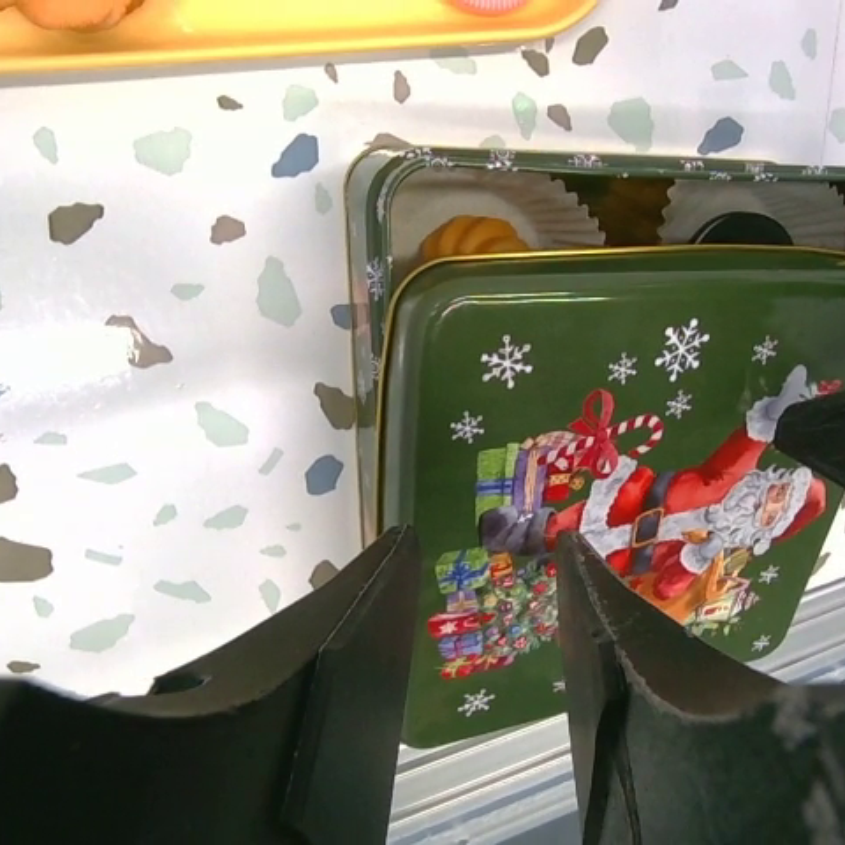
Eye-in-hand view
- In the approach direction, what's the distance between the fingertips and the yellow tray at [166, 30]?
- Looks like 0.110 metres.
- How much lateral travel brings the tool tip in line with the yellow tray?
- 0.082 metres to the left, more or less.
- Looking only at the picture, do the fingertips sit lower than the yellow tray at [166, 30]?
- Yes.
